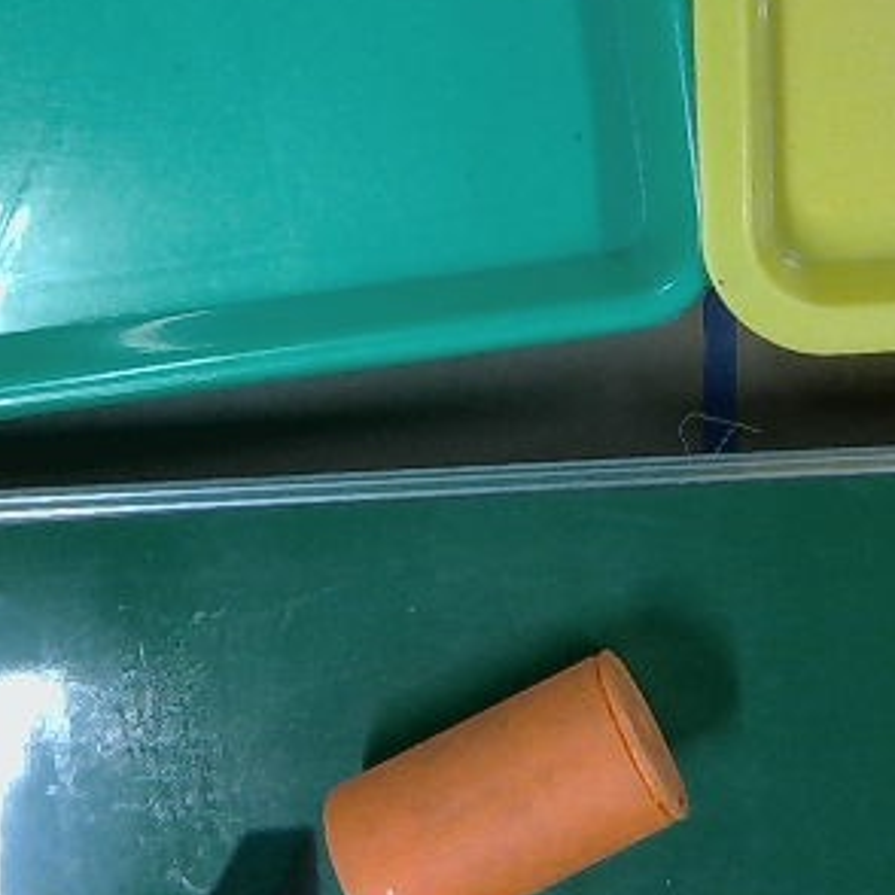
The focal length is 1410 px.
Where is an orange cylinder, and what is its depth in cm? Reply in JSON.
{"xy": [558, 777], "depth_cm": 34.8}
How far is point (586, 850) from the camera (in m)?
0.355
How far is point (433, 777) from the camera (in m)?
0.353
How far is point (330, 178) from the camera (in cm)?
40.9
